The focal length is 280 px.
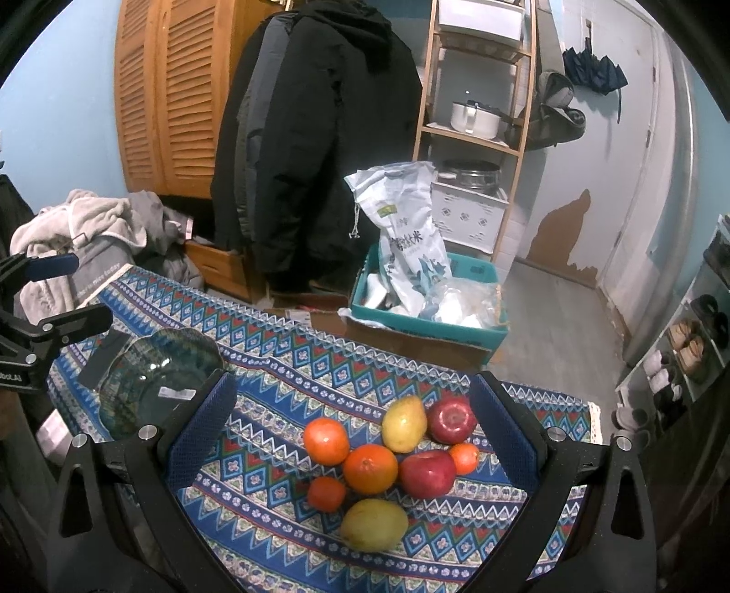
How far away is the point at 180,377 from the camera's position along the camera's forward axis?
401mm

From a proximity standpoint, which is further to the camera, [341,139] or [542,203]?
[542,203]

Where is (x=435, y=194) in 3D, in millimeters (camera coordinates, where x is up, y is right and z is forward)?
(270, 221, 701)

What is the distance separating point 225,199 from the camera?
688mm

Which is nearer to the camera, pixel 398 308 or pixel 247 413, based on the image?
pixel 247 413

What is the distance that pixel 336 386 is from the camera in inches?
16.35

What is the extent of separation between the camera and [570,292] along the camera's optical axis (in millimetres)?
1310

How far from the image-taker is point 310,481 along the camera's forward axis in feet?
0.988

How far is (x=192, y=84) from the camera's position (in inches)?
22.48

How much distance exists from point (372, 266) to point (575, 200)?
135.0cm

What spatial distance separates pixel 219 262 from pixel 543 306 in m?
1.497

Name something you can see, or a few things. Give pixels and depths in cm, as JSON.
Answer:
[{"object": "patterned tablecloth", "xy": [283, 365], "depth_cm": 41.6}, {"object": "teal crate", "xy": [434, 314], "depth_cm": 60.1}]

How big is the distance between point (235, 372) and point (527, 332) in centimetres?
114.4

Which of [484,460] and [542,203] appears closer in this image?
[484,460]

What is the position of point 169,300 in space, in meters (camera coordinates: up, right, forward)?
(-0.012, -0.401, 0.523)

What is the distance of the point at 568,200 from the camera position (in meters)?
1.170

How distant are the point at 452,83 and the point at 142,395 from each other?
1209mm

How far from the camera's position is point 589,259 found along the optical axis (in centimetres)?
128.7
